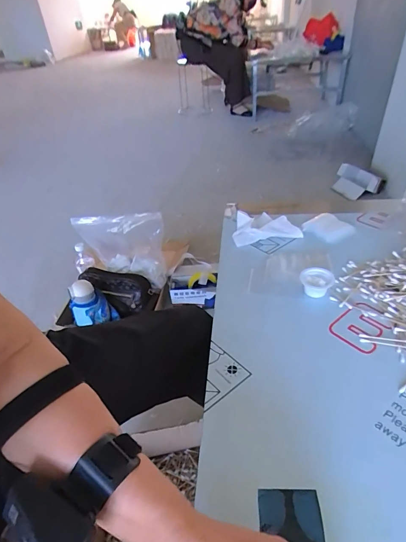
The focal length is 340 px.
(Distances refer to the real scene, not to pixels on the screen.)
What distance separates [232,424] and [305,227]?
1.501ft

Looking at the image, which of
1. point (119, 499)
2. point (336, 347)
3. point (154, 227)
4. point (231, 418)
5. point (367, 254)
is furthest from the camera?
point (154, 227)

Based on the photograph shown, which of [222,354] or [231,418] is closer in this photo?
[231,418]

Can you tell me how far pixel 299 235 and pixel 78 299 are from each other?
685mm

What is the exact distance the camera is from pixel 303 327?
1.633ft

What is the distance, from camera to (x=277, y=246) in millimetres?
682

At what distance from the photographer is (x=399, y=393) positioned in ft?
1.292

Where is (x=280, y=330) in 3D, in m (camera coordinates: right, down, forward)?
(0.120, 0.092, 0.505)

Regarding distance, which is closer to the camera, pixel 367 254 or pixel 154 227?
pixel 367 254

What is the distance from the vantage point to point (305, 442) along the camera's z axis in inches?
14.02

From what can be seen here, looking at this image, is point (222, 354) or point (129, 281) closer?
point (222, 354)

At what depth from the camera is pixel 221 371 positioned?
1.480 ft

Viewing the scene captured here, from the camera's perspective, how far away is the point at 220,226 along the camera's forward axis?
1.767 m

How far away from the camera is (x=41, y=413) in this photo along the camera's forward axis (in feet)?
0.847

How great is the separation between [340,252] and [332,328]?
19.3 centimetres

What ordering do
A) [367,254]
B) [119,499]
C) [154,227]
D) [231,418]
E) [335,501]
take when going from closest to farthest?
[119,499] → [335,501] → [231,418] → [367,254] → [154,227]

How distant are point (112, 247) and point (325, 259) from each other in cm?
80.2

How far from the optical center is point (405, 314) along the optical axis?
0.484m

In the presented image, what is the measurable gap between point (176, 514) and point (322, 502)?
17.0 centimetres

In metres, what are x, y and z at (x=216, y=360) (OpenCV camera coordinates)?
(0.020, 0.128, 0.467)

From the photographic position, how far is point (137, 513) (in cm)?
23.3

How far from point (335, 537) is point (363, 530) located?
0.028 meters

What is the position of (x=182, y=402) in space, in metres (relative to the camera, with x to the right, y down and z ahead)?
(-0.044, 0.297, 0.736)
